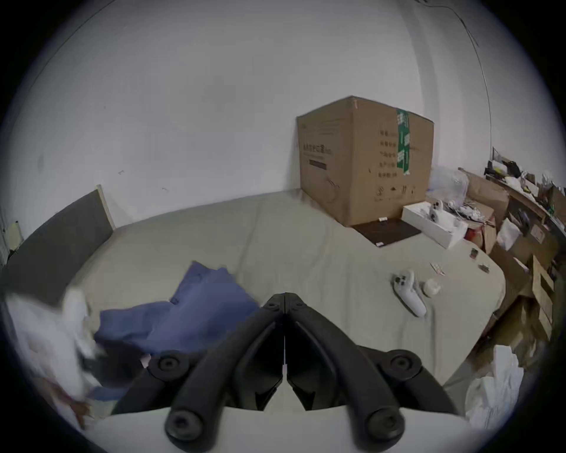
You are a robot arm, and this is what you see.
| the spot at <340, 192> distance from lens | 64.4 cm |
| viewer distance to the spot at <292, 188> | 115.3 cm |
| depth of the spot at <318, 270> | 44.0 cm |
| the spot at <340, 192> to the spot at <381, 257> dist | 30.9 cm |
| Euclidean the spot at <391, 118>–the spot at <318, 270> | 61.7 cm |
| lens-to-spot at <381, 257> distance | 45.6 cm |
